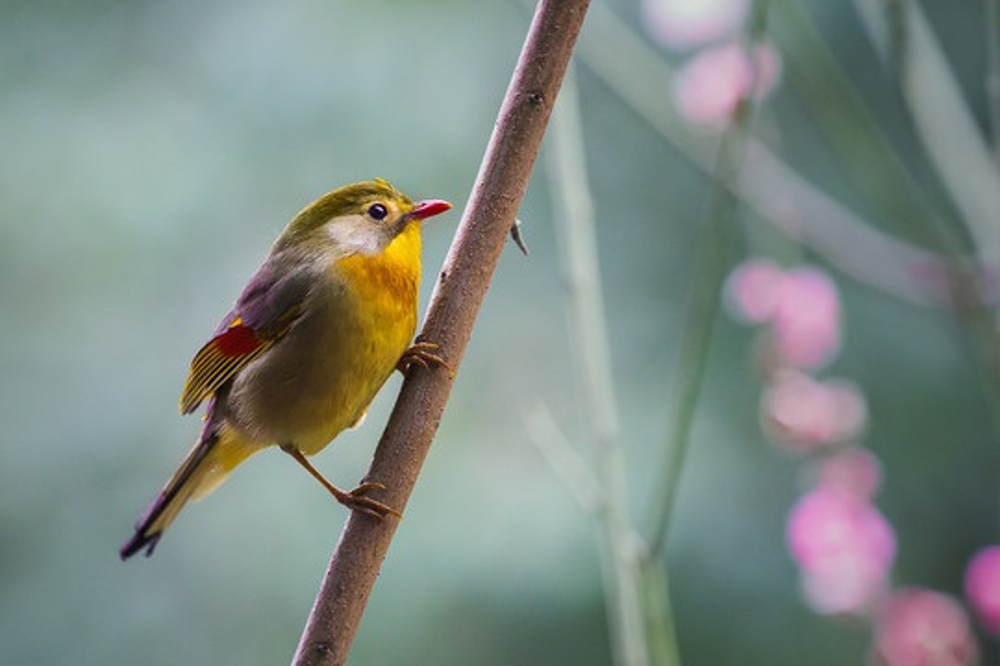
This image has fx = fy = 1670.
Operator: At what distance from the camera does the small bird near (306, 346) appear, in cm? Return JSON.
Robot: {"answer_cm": 46.0}
